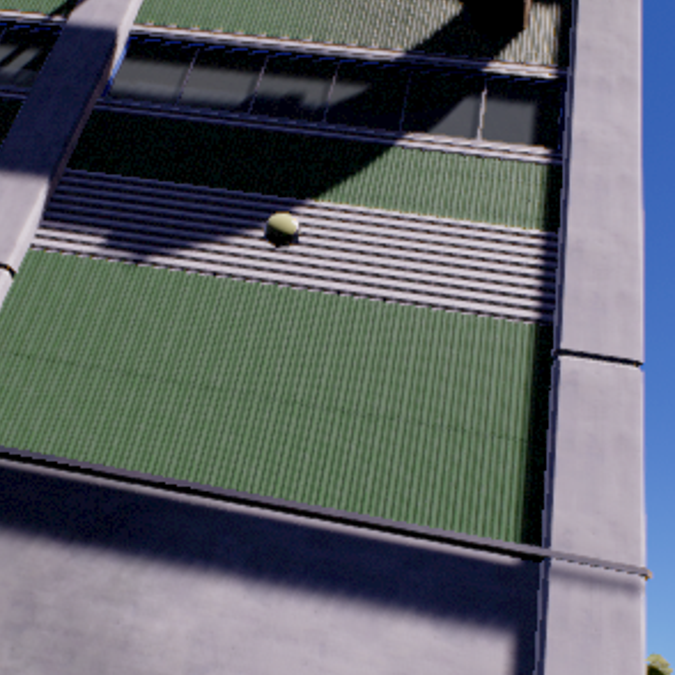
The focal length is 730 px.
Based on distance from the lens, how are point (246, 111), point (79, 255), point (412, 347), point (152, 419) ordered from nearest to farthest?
point (152, 419)
point (412, 347)
point (79, 255)
point (246, 111)

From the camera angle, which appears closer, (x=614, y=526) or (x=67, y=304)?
(x=614, y=526)

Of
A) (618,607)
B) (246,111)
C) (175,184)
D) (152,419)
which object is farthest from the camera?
(246,111)

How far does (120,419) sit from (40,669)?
9.43 feet

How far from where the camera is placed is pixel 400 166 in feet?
35.3

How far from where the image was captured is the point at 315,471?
8.27 metres

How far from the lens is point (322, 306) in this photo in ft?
31.1

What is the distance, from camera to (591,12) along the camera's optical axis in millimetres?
12229

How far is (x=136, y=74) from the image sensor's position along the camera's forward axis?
470 inches

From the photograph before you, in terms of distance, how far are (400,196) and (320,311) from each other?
7.23ft

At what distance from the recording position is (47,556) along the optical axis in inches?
302

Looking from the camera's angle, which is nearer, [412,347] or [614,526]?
[614,526]

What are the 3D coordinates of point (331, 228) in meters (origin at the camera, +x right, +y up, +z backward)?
(-0.10, 1.45, -10.16)

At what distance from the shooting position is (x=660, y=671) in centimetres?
4956

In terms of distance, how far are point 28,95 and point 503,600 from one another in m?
9.77

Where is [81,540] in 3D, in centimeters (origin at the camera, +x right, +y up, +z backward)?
(-283, -225, -778)

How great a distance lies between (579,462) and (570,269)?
8.62ft

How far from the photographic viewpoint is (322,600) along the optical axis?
751cm

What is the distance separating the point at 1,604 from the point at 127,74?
839 centimetres

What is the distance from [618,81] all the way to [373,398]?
6320mm

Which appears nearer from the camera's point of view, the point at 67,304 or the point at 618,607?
the point at 618,607

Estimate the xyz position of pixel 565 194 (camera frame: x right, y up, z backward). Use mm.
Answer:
(3034, 1884, -10285)

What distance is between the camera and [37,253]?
9.87m
